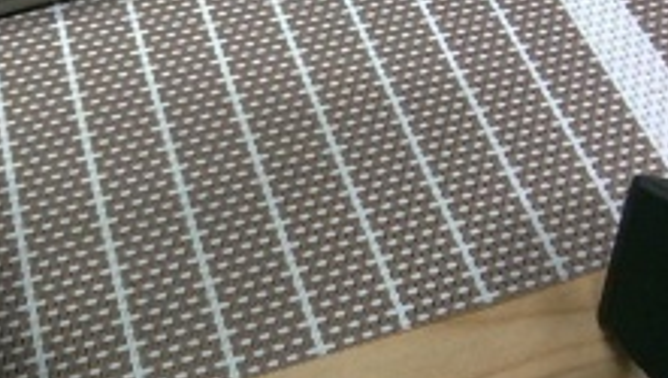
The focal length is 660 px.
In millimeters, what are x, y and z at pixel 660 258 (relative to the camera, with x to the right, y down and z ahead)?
(38, 8, 84)

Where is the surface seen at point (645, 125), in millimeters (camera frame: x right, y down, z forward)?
(51, -11, 119)

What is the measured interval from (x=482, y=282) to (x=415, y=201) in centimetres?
1.6

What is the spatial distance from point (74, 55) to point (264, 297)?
55 millimetres

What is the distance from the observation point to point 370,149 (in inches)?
4.33

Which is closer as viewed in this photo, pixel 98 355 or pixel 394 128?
pixel 98 355

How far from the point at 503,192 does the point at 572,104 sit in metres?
0.022

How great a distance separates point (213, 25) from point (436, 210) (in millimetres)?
51

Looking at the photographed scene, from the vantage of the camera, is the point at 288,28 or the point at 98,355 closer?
the point at 98,355

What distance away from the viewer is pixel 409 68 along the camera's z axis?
0.118 metres

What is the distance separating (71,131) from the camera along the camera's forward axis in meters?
0.104

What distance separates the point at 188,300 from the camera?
9.5 centimetres

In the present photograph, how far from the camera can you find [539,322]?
102 mm

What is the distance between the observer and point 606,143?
11.7 centimetres

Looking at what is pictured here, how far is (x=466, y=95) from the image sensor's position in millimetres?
117

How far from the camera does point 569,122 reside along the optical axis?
0.385 feet

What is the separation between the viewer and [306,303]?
9.8 centimetres

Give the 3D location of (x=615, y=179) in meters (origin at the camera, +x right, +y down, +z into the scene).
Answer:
(0.044, -0.002, 0.114)

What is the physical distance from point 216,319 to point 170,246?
1.3cm
